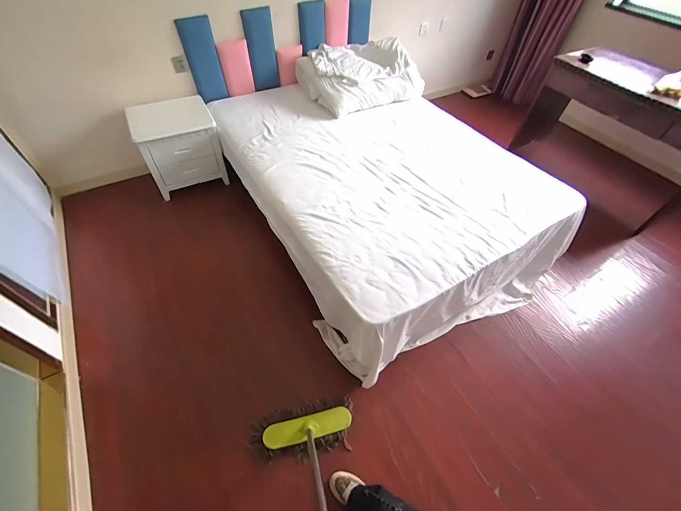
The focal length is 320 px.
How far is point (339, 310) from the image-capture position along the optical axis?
1.35 m

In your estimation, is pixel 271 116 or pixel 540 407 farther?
pixel 271 116

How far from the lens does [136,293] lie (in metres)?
1.69

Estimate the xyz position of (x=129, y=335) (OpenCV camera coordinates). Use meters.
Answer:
(-1.030, 0.391, 1.545)

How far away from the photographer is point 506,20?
82.61 inches

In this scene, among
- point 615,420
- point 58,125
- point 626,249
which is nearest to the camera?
point 615,420

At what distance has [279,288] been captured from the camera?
5.543 feet

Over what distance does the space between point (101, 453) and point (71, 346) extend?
1.750ft

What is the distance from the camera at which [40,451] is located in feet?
3.70

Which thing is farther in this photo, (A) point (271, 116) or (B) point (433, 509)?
(A) point (271, 116)

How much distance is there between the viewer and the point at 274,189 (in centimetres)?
158.6

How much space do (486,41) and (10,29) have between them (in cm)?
277.8

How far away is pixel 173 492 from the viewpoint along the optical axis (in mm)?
1163

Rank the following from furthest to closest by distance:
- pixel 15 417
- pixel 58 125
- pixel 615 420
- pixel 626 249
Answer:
pixel 626 249 > pixel 58 125 > pixel 615 420 > pixel 15 417

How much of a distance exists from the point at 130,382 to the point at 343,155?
1.51 meters

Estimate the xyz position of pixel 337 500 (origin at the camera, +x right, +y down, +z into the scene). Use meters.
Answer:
(-0.011, 0.899, 1.158)

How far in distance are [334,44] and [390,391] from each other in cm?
209.8

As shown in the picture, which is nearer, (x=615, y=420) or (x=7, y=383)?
(x=7, y=383)

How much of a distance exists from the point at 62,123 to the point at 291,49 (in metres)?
1.42

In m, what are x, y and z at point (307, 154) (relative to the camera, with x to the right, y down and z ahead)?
(-0.183, -0.563, 1.761)

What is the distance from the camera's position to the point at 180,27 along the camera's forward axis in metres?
1.74

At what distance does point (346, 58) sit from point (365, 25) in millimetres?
310

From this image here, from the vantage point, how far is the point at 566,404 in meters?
1.47
